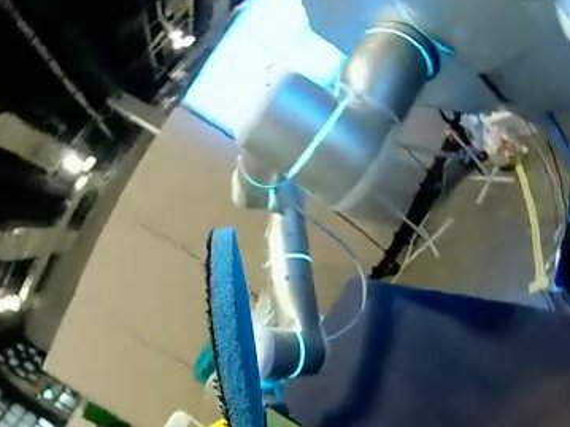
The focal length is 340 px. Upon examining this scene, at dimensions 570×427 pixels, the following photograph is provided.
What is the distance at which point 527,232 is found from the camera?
142.3cm

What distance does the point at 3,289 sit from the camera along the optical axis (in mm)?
4726

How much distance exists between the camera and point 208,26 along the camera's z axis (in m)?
5.279

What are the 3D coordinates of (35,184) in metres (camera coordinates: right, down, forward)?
(-4.212, -0.724, 4.625)

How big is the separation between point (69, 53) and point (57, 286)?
446.6cm

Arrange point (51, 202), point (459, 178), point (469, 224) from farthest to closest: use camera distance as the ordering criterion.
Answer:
point (51, 202)
point (459, 178)
point (469, 224)

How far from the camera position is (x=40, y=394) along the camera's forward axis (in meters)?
4.629

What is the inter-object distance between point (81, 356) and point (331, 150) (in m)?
2.694

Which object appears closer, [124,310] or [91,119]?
[124,310]

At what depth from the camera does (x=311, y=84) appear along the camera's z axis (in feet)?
1.239

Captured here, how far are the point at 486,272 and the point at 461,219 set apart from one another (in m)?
0.563

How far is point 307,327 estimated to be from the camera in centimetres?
56.2

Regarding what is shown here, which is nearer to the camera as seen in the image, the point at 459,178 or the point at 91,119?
the point at 459,178

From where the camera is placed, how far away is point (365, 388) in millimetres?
701

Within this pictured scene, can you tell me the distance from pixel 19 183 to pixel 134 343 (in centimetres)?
410.5

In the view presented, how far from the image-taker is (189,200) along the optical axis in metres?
2.224

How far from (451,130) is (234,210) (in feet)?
5.194

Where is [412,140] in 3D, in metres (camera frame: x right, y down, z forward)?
(1.026, -0.627, 2.566)

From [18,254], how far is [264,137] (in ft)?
21.778

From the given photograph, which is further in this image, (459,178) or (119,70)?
(119,70)

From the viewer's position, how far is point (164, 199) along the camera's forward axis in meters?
2.196

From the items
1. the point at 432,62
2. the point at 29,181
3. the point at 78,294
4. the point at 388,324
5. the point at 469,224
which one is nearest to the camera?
the point at 432,62

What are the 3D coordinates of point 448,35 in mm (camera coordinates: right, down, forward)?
(222, -254, 374)
